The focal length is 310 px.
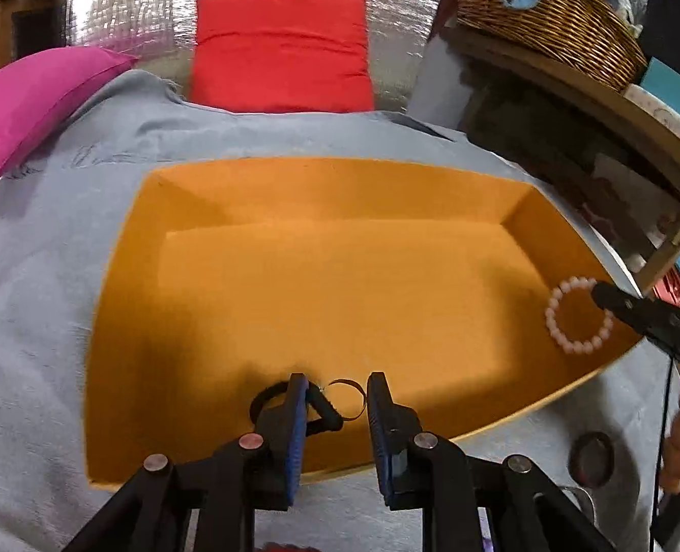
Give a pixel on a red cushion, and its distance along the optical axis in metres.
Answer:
(281,51), 0.529 metres

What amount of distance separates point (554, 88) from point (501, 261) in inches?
19.30

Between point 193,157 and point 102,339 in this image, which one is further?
point 193,157

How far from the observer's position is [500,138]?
87.7cm

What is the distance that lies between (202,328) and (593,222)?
2.952 ft

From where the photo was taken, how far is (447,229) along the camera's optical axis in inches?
11.32

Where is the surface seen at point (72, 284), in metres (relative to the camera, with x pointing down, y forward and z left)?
(0.001, 0.183, 0.215)

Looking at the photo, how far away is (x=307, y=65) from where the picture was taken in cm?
54.7

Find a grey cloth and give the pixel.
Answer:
[31,361]

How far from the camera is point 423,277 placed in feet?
0.774

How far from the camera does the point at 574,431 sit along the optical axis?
0.162 m

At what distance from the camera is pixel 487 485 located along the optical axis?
58 mm

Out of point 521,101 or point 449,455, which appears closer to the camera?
point 449,455

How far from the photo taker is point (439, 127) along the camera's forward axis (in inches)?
22.16

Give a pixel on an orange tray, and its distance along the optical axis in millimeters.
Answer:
[336, 198], 247 millimeters

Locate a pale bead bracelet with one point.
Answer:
(578, 315)

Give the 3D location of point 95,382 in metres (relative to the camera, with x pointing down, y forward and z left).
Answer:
(0.041, 0.094, 0.101)

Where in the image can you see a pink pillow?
(6, 112)

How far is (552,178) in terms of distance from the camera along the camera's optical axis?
0.727 metres

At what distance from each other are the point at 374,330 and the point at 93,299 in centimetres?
20.6

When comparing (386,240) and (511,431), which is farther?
(386,240)

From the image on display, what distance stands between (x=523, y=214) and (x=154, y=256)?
351 millimetres
